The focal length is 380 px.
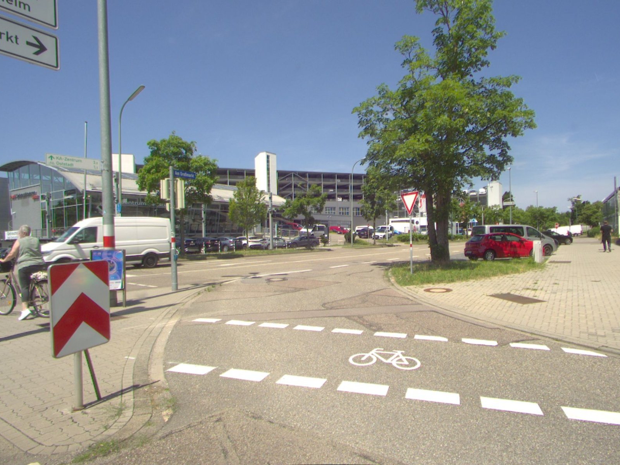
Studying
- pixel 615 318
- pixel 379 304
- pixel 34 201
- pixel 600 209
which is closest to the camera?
pixel 615 318

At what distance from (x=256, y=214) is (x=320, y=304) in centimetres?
2799

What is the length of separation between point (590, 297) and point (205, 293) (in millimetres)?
9659

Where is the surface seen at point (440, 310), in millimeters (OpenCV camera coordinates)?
(2839, 1620, 8062)

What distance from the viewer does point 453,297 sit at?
9350 mm

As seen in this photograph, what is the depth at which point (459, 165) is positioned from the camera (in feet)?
42.7

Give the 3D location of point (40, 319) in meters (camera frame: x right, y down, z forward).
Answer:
(-5.11, 1.60, 7.53)

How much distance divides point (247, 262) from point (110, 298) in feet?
63.1

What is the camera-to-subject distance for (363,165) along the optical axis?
58.4 ft

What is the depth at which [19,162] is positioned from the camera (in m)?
53.2

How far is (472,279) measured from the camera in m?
12.0

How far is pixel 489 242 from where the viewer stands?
18762mm

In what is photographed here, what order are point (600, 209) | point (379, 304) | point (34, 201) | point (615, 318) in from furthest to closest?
1. point (600, 209)
2. point (34, 201)
3. point (379, 304)
4. point (615, 318)

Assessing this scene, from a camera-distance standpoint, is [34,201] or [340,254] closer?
[340,254]

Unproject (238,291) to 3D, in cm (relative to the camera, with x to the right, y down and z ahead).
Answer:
(-204, 163, 1107)

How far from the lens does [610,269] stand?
527 inches

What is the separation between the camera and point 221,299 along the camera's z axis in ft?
31.5

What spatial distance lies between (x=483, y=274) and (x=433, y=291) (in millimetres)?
3383

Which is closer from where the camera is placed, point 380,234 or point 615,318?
point 615,318

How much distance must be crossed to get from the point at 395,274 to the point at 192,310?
799 cm

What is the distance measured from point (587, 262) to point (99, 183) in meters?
44.5

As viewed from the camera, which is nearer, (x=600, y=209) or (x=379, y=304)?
(x=379, y=304)

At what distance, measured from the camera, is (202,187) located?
89.3ft
